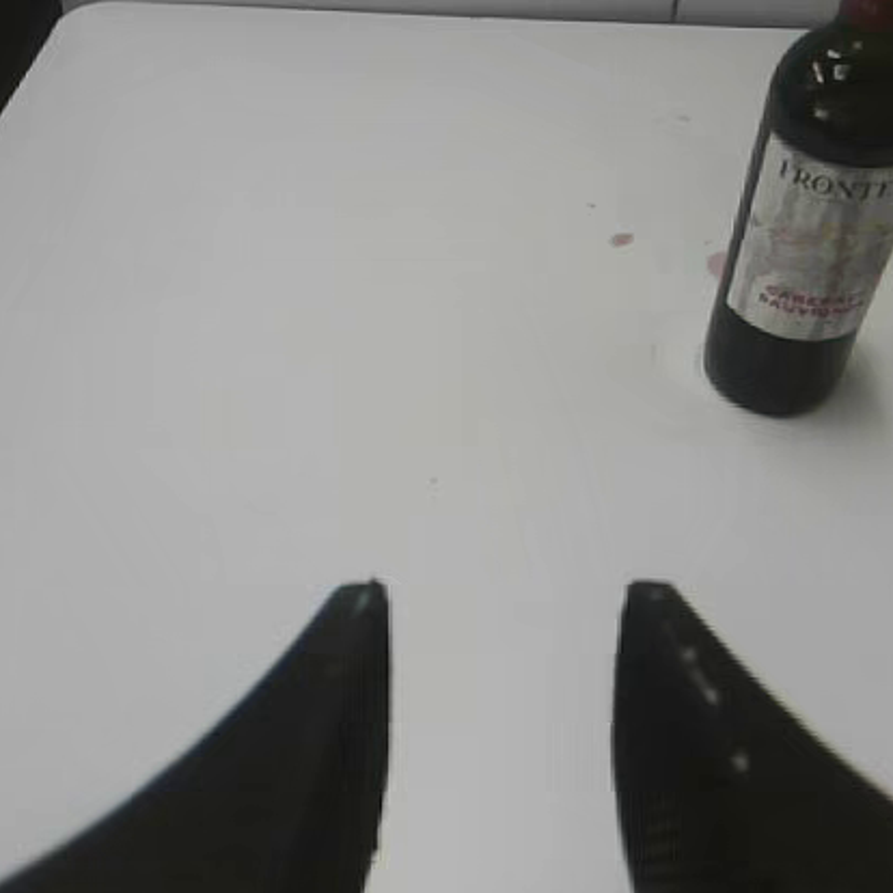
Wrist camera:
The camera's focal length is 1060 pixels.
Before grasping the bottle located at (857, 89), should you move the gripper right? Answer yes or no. Yes.
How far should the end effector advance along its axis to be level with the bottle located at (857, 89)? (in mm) 257 mm.
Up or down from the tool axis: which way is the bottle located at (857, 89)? Up.
